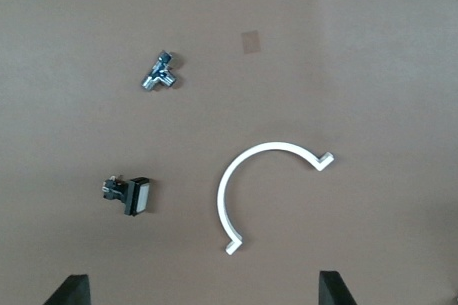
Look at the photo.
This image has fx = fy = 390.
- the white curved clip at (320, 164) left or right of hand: Right.
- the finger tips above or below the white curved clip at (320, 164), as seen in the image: Below.
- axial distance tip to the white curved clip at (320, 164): 36 centimetres.
